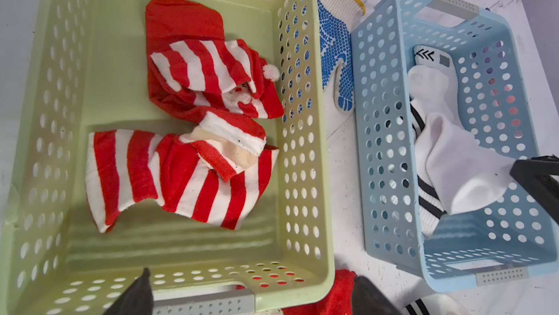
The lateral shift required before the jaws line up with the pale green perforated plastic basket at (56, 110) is 144 millimeters left.
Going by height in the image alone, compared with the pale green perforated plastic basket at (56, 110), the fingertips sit lower.
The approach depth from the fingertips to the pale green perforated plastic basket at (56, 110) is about 120 millimeters.
